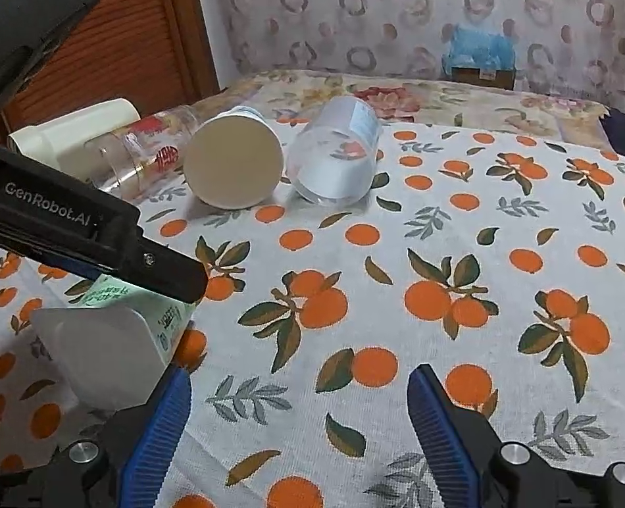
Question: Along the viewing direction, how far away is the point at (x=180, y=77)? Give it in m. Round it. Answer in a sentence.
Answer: It's 1.31 meters away.

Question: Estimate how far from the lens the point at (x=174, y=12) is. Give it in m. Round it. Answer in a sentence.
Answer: It's 1.19 meters away.

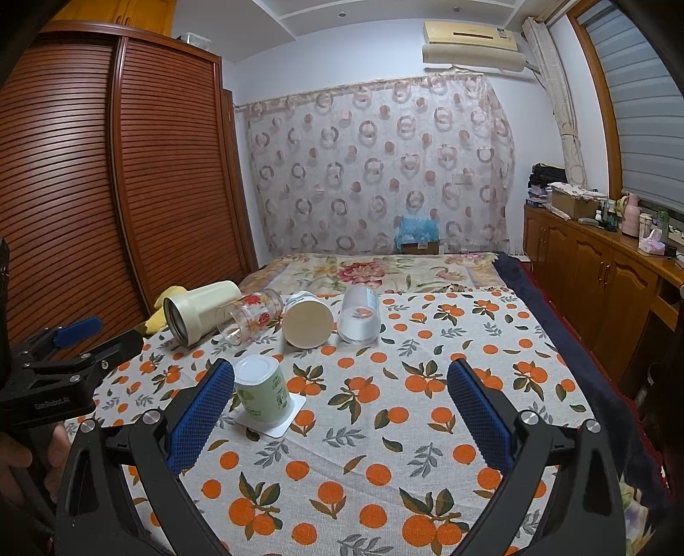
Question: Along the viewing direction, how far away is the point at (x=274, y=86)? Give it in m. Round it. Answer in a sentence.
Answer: It's 1.87 meters away.

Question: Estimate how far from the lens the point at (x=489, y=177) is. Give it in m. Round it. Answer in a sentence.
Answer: It's 1.77 meters away.

